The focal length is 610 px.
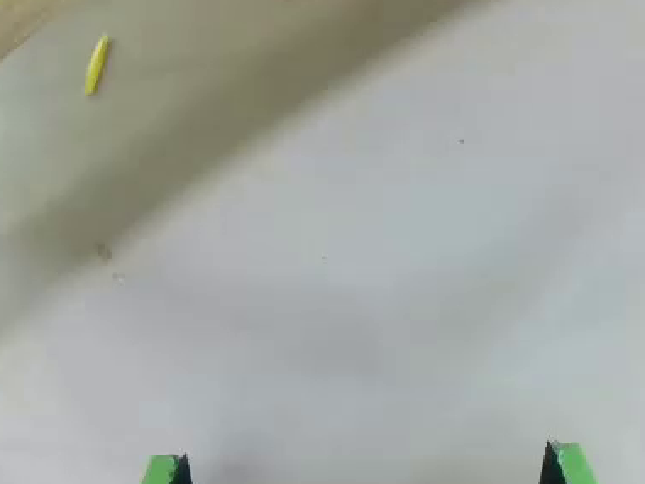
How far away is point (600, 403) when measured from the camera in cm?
21.6

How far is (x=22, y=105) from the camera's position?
11.23 inches

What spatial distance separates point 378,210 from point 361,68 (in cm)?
6.3

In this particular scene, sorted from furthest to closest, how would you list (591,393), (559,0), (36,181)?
(36,181), (559,0), (591,393)

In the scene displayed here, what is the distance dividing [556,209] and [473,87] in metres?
0.06

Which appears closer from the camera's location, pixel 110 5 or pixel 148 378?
pixel 148 378

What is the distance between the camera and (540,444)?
217 millimetres

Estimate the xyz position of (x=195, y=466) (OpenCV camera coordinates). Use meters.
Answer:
(-0.054, 0.092, 0.239)

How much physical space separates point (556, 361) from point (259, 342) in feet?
0.39

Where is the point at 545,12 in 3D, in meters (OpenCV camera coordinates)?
(0.096, -0.103, 0.246)

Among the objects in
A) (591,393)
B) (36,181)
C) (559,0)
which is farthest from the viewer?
(36,181)

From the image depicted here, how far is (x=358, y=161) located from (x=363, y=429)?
107 millimetres

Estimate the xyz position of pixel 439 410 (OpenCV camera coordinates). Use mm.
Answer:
(45, 64, 226)

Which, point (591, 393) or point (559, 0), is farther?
point (559, 0)

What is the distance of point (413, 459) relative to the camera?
225 millimetres

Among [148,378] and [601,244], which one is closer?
[601,244]

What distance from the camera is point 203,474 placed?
0.24 metres

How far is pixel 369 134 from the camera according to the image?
0.820 feet

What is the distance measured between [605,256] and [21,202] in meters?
0.26

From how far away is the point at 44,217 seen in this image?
271 millimetres

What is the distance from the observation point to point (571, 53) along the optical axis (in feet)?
0.79

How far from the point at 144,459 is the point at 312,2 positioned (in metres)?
0.21

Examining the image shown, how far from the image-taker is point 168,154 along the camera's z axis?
264 millimetres
